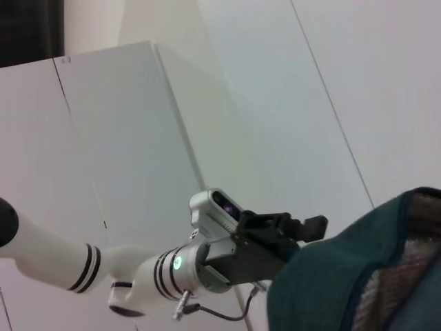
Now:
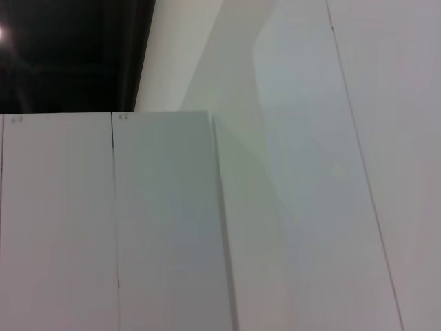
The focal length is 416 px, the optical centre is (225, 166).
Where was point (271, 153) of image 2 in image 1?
[222, 65]
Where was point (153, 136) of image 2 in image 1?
[100, 75]
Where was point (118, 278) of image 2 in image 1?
[102, 214]
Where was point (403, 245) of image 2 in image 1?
[350, 110]
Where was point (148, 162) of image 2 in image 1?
[102, 101]
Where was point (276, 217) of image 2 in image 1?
[238, 123]
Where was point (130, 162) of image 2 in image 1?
[85, 105]
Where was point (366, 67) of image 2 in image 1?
out of view
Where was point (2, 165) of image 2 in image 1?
out of view
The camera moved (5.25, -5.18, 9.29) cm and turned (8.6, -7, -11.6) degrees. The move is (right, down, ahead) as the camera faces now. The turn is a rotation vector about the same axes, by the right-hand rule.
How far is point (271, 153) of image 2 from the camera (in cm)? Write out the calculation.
In image 1: (222, 65)
Lens distortion: small
Corrected for the turn = (222, 65) rotated by (-8.6, 7, 11.6) degrees = (286, 135)
Disparity in y = 135 − 153 = -18 px
Pixels from centre = 135 − 166 = -31 px
Depth = (focal length × move down − pixels from centre × move ahead) ÷ disparity = (416 × (-5.18) − (-31) × 9.29) ÷ (-18) = (-2154.88 − (-287.99)) ÷ (-18) = -1866.89 ÷ (-18) = 103.7 cm
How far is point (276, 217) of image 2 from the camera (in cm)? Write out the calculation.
In image 1: (238, 123)
Lens distortion: small
Corrected for the turn = (238, 123) rotated by (-8.6, 7, 11.6) degrees = (291, 194)
Disparity in y = 194 − 217 = -23 px
Pixels from centre = 194 − 166 = 28 px
Depth = (focal length × move down − pixels from centre × move ahead) ÷ disparity = (416 × (-5.18) − 28 × 9.29) ÷ (-23) = (-2154.88 − 260.12) ÷ (-23) = -2415 ÷ (-23) = 105.0 cm
